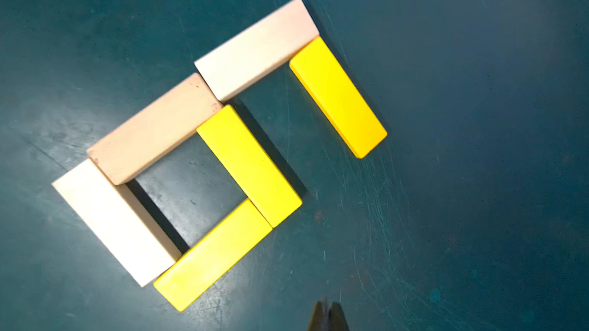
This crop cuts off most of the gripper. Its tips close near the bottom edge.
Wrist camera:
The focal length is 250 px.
In the left-right direction, the top yellow bar @ (337, 96) is displaced from the claw by thirteen millimetres to the right.
To line up on the top yellow bar @ (337, 96), the camera view shows the gripper should go up.
